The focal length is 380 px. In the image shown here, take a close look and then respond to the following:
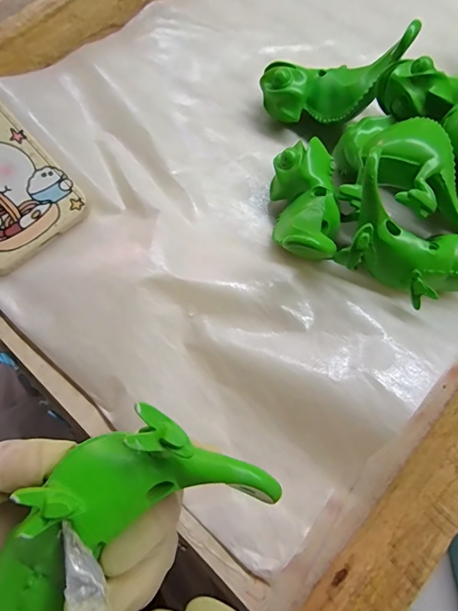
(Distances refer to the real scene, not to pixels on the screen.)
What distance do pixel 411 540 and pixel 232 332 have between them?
12.0 cm

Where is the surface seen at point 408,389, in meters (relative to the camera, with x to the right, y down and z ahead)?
(0.085, 0.040, 0.182)

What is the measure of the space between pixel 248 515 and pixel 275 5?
1.274ft

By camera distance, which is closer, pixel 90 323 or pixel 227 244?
pixel 90 323

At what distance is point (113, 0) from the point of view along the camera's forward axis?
0.302m

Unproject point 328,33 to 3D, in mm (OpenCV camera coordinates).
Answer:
(82, -223, 315)

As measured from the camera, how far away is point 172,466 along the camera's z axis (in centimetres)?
13.0

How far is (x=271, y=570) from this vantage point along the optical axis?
180 mm

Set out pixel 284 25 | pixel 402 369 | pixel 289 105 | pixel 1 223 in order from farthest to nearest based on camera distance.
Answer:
pixel 284 25, pixel 289 105, pixel 1 223, pixel 402 369

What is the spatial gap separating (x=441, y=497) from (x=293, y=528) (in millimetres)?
70

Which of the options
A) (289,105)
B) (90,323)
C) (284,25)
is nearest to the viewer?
(90,323)

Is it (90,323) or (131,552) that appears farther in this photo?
(90,323)

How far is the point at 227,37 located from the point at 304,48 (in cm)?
6.3

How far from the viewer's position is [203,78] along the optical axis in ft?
0.988

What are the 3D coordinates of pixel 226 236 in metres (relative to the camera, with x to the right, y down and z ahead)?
(-0.002, -0.044, 0.245)

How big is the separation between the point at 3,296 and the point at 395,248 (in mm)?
228

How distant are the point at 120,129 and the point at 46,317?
14.9 centimetres

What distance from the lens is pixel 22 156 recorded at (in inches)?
9.60

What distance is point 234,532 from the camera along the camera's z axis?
0.189m

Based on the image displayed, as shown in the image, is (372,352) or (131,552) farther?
(372,352)

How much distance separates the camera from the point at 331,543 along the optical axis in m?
0.189

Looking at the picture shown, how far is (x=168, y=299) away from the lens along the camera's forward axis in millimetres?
211

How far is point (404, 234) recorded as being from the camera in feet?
0.663
